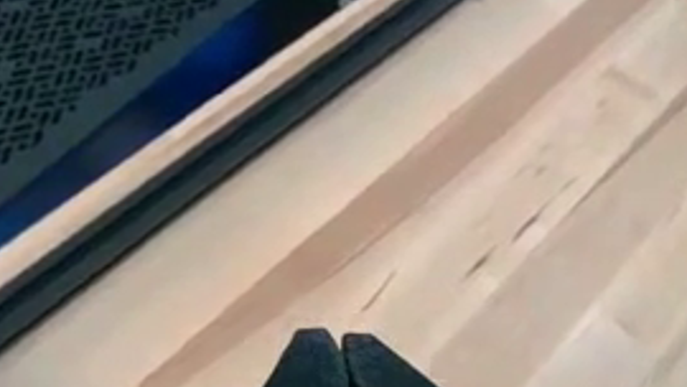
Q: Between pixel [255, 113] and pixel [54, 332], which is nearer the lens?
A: pixel [54, 332]
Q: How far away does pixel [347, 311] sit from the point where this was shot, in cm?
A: 42.5 centimetres
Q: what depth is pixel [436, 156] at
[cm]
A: 48.7 centimetres
